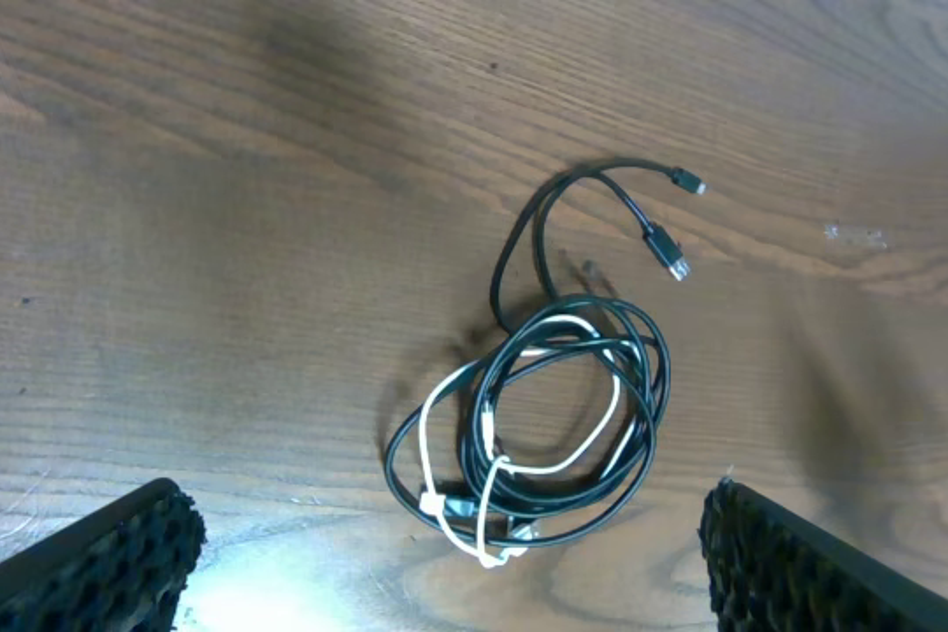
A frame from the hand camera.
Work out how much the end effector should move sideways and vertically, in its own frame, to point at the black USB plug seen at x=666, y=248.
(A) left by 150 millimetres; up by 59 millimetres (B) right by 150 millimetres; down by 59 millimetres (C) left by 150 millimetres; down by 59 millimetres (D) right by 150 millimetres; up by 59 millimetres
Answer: B
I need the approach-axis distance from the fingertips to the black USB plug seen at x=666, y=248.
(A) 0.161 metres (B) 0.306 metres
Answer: B
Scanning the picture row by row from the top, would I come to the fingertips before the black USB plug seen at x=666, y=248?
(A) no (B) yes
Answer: A
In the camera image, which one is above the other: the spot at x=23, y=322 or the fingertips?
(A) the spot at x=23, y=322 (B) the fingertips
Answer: A
